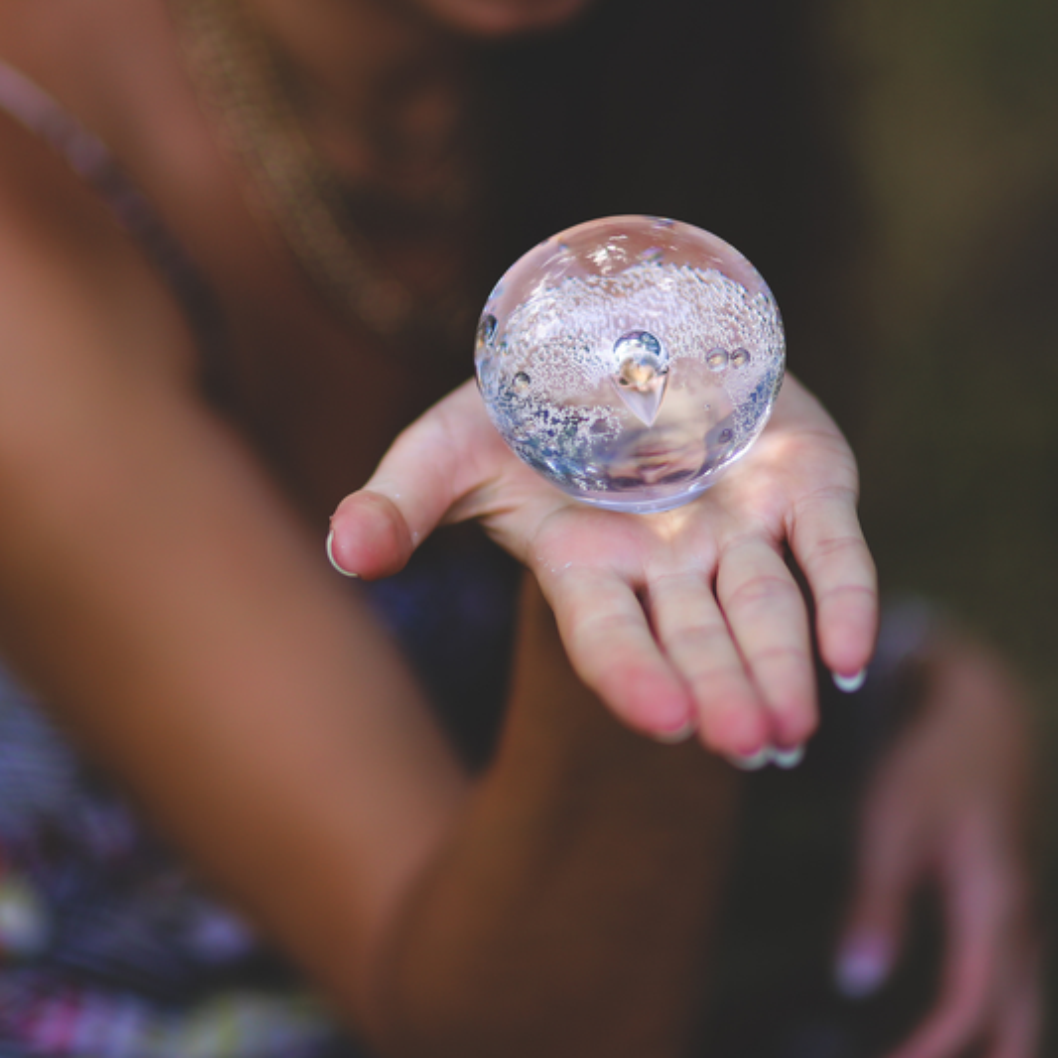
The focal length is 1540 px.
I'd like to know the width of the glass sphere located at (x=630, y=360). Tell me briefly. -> Best guess: 0.075 m.
